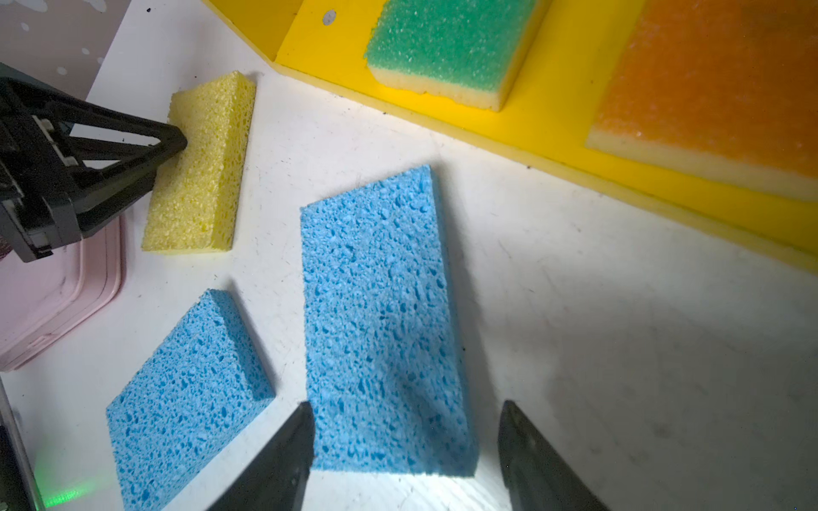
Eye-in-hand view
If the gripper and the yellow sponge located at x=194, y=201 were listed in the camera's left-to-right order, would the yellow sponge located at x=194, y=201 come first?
yes
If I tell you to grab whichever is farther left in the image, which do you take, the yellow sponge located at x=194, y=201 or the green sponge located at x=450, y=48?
the yellow sponge
